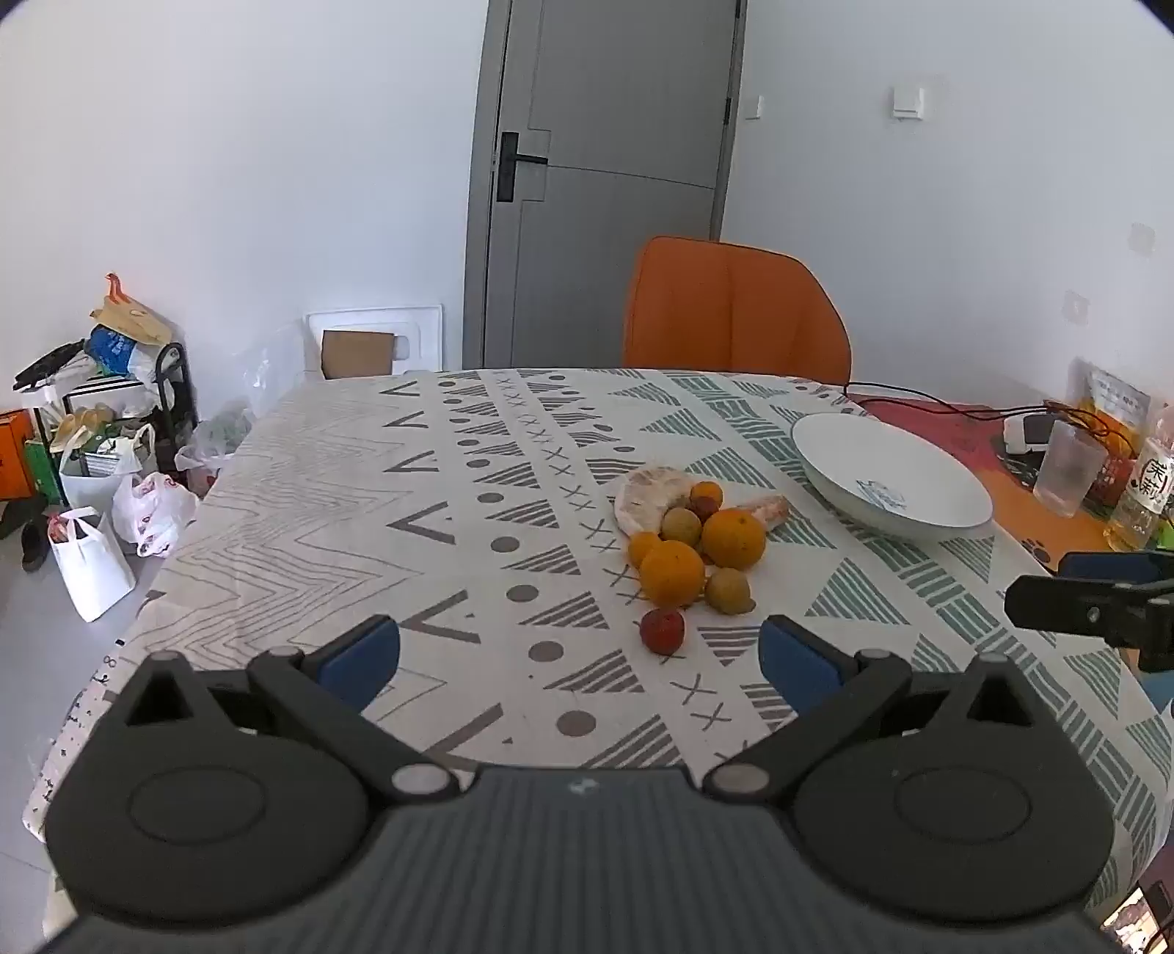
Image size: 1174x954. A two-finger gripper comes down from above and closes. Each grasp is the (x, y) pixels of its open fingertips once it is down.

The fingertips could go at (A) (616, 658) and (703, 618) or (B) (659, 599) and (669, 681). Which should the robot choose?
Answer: A

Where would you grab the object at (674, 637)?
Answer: [[620, 629], [698, 639]]

